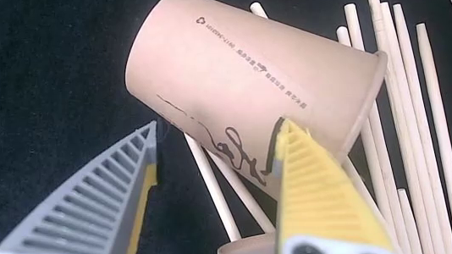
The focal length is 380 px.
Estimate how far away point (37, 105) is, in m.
0.189
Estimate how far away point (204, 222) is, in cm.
18.7
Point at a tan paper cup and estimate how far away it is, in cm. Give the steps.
Position in the image: (223, 70)
Opposite edges: (128, 61), (357, 134)
Size in the image = √((357 - 128)² + (134 - 61)²) = 240 px
Physical size ≈ 8.9 cm
Distance = focal length × physical size / size in the image = 380 × 8.9 / 240 = 14.1 cm
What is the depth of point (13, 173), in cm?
18.5
